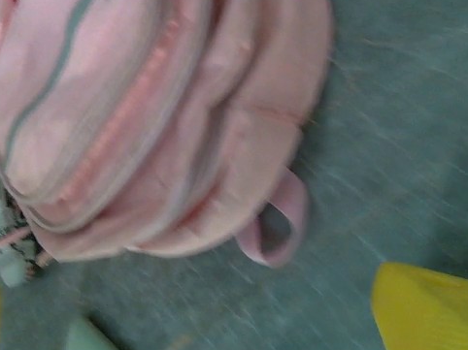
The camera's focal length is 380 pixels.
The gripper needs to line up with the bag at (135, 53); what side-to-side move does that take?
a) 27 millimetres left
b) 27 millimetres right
a) 27 millimetres left
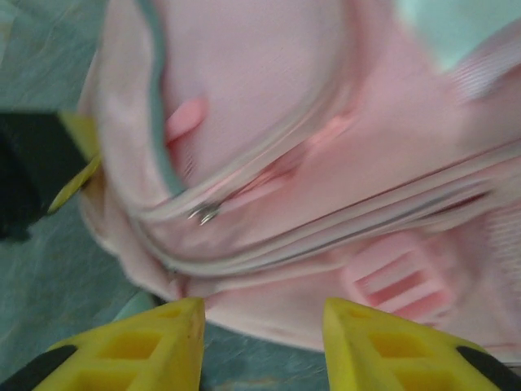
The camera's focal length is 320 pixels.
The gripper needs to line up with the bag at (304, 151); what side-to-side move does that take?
16 millimetres right
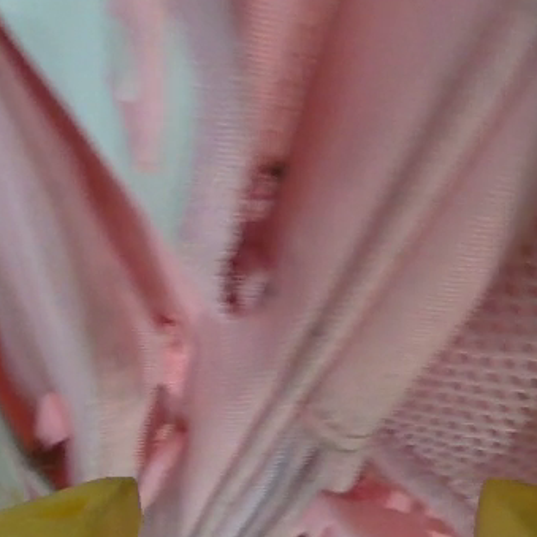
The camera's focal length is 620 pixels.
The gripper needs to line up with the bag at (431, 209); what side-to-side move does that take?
16 millimetres right
